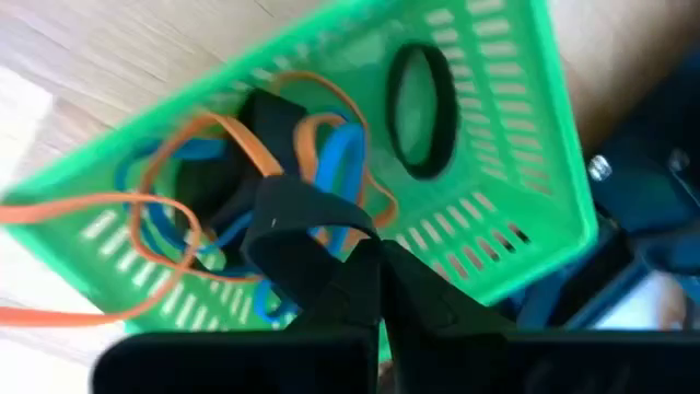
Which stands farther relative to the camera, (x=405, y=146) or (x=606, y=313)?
(x=606, y=313)

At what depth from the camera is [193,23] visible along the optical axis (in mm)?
130

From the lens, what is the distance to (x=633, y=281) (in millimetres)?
196

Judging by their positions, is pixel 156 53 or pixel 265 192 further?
pixel 156 53

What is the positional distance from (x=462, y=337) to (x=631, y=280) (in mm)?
199

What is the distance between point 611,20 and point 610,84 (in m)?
0.029

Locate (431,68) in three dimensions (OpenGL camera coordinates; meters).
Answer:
(0.033, 0.051, -0.142)

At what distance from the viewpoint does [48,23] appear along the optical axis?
4.82 inches

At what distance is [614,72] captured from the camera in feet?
0.551

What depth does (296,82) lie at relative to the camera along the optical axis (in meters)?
0.141

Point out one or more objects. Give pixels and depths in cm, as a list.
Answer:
- green basket [514, 142]: 13.5 cm

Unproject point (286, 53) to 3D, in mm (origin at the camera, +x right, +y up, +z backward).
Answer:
(-16, 36, -89)

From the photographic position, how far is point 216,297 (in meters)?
0.147

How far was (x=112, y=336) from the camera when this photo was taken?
175mm

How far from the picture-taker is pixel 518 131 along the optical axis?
5.07 inches

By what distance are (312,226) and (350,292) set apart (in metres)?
0.029

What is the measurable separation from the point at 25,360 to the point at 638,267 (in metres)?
0.319
